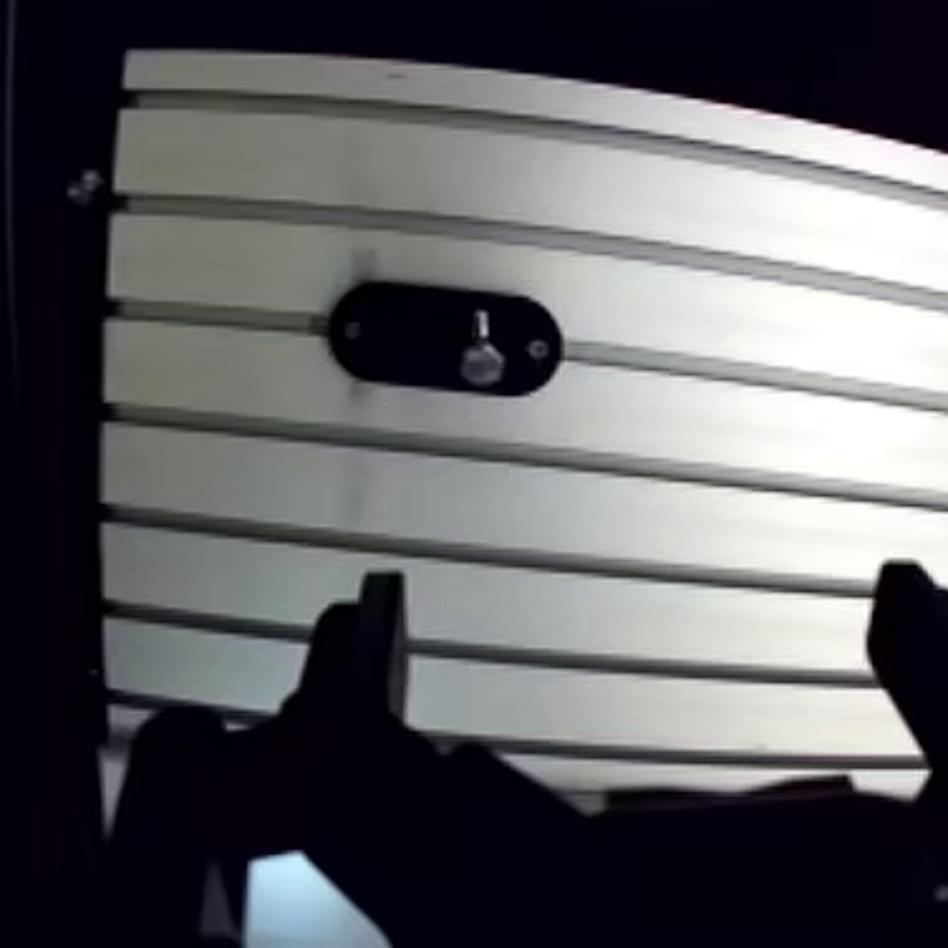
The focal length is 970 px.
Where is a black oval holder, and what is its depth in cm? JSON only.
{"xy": [392, 336], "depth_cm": 42.2}
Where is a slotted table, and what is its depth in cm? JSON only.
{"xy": [671, 659], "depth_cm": 47.3}
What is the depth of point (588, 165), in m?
0.42
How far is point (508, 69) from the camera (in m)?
0.41
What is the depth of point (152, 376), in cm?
43.6
